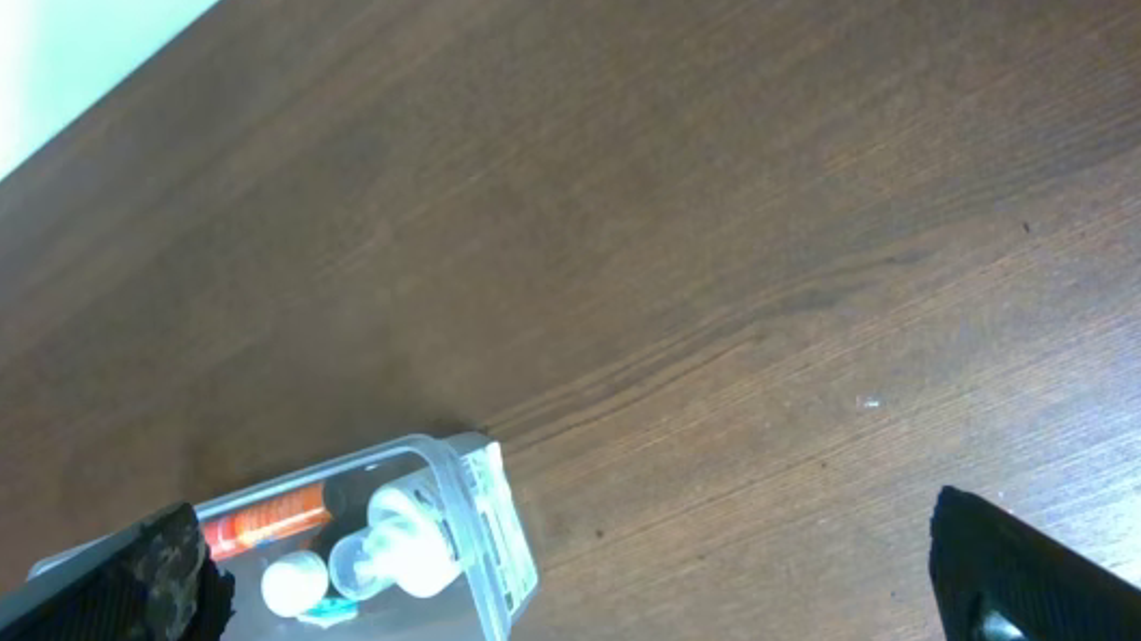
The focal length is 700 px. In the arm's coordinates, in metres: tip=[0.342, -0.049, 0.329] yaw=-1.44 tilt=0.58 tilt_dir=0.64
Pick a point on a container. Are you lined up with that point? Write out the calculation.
Container: pixel (438, 635)
Going straight down, the gripper lands at: (714, 382)
Offset right in the picture ≈ -0.180 m
Offset up in the picture ≈ -0.175 m
Picture right, in the arm's axes = (cos(yaw), sin(yaw)) = (cos(-1.44), sin(-1.44)) = (0.130, -0.991)
Picture up, in the arm's axes = (-sin(yaw), cos(yaw)) = (0.991, 0.130)
Move = offset right × picture right + offset up × picture up = -0.180 × (0.130, -0.991) + (-0.175) × (0.991, 0.130) = (-0.197, 0.156) m
Target = tip + move = (0.342, -0.049) + (-0.197, 0.156) = (0.145, 0.107) m
Distance to move = √((-0.197)² + 0.156²) = 0.251 m
Lined up (within 0.02 m)? 0.251 ≥ 0.02, so no
